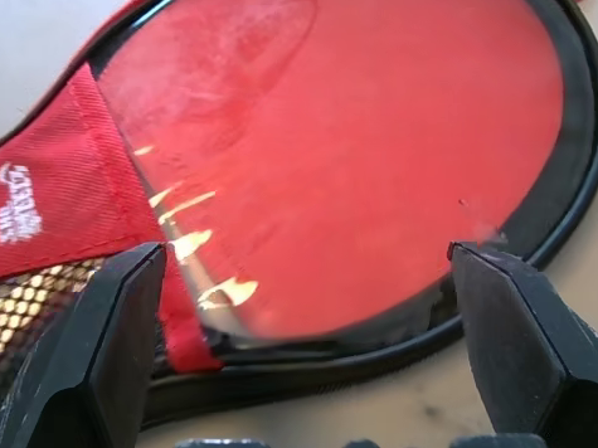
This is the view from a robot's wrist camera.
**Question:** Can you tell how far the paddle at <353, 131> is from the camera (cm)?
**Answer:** 17.4 cm

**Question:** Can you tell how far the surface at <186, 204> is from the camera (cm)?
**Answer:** 17.0 cm

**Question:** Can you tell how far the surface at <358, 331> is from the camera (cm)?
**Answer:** 14.8 cm

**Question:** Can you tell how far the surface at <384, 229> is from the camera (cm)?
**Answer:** 16.0 cm

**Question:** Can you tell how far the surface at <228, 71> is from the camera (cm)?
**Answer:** 18.8 cm

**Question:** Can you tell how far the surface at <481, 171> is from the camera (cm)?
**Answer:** 16.4 cm

